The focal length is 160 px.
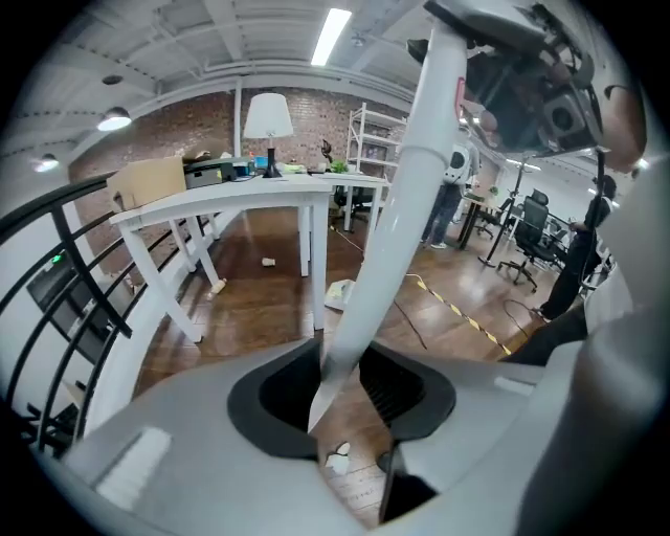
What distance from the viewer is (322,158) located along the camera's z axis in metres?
2.865

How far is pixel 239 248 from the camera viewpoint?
1.588m

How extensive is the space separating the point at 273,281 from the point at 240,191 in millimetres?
915

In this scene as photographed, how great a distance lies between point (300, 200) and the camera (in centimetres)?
48.1

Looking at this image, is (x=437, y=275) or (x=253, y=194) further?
(x=437, y=275)

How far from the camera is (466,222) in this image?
2.090m

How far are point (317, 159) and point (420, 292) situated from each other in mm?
3061

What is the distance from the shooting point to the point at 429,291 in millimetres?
1215

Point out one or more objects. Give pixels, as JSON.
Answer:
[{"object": "long white handle", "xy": [403, 210]}]

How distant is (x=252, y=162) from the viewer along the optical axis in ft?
3.285

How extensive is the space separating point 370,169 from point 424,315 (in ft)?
10.898

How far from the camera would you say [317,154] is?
9.158 feet

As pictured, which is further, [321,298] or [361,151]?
[361,151]

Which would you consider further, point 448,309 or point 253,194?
point 448,309

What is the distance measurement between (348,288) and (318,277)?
0.486 meters

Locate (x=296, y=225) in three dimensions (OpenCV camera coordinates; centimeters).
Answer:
(-55.6, -55.4, 222.4)

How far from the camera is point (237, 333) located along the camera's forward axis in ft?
2.600

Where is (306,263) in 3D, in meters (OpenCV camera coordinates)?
(-0.223, -0.003, 1.209)
